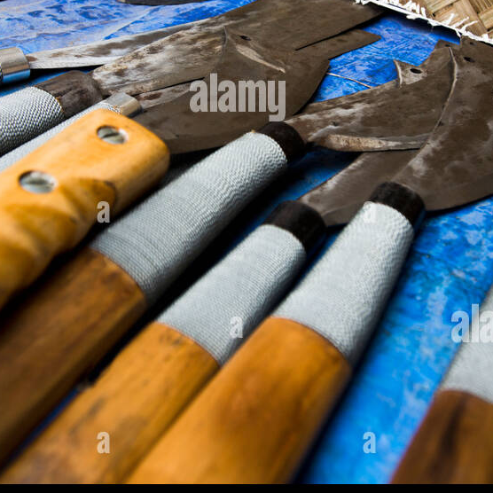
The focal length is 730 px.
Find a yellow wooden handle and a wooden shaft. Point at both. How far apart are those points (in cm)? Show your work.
Yellow wooden handle: at (253, 413), depth ≈ 22.4 cm
Wooden shaft: at (15, 375), depth ≈ 23.1 cm
Gap in the image plane ≈ 7.5 cm
Depth gap = 23.1 - 22.4 = 0.7 cm
Total distance = √(gap in the image plane² + depth gap²) = √(7.5² + 0.7²) = 7.5 cm
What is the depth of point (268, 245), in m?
0.299
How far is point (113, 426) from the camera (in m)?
0.226
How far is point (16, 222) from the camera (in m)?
0.242
